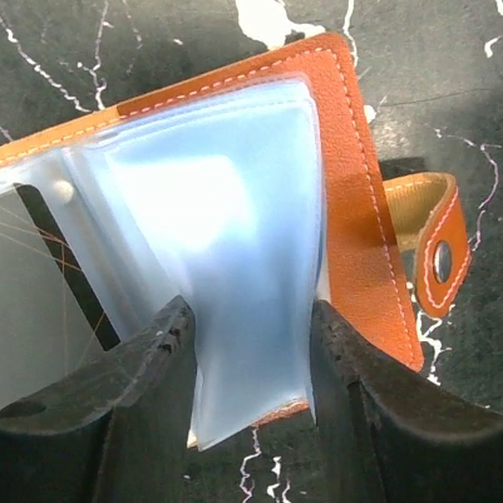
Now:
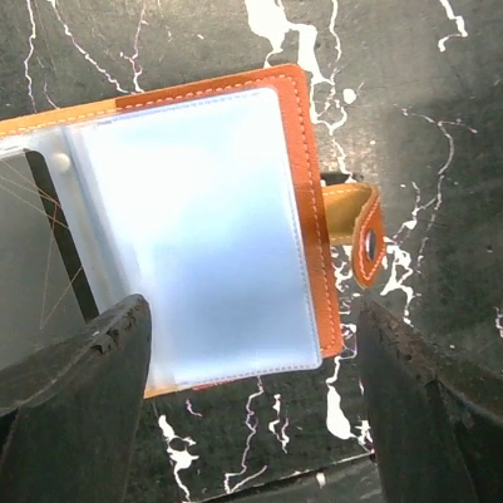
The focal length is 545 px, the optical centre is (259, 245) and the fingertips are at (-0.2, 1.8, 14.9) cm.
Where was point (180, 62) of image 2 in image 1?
[152, 73]
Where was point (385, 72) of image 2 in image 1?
[414, 83]
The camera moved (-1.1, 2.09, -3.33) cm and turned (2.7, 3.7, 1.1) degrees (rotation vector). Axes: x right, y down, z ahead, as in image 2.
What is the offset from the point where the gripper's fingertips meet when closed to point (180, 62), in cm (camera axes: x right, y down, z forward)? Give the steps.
Match in image 1: (152, 73)
Lens distortion: small
Without the rotation = (152, 73) rotated by (-2.7, -3.7, -1.1) degrees = (114, 101)
Disparity in x = 114 - 180 = -66 px
Pixels from centre = 114 - 259 = -145 px
Depth = (focal length * move right - pixels from centre * move ahead) / disparity = (545 * (-1.1) - (-145) * (-3.33)) / (-66) = (-599.5 - 482.85) / (-66) = -1082.35 / (-66) = 16.4 cm
Right of the camera = (x - centre x) * depth / focal length = (180 - 259) * 16.4 / 545 = -2.4 cm
Down from the camera = (y - centre y) * depth / focal length = (62 - 245) * 16.4 / 545 = -5.5 cm
Offset = (right, down, depth) - fingertips = (-2.4, -5.5, 16.4) - (-0.2, 1.8, 14.9) = (-2.2, -7.3, 1.5) cm
Would the fingertips close on that exact spot? no
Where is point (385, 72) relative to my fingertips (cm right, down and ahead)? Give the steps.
Match in image 1: (414, 83)
Lens distortion: small
Without the rotation = (414, 83) rotated by (-2.7, -3.7, -1.1) degrees = (372, 110)
Disparity in y = 110 - 72 = 38 px
Pixels from centre = 110 - 245 = -135 px
Depth = (focal length * move down - pixels from centre * move ahead) / disparity = (545 * 2.09 - (-135) * (-3.33)) / 38 = (1139.05 - 449.55) / 38 = 689.5 / 38 = 18.1 cm
Right of the camera = (x - centre x) * depth / focal length = (385 - 259) * 18.1 / 545 = 4.2 cm
Down from the camera = (y - centre y) * depth / focal length = (72 - 245) * 18.1 / 545 = -5.7 cm
Offset = (right, down, depth) - fingertips = (4.2, -5.7, 18.1) - (-0.2, 1.8, 14.9) = (4.4, -7.5, 3.2) cm
Would the fingertips close on that exact spot? no
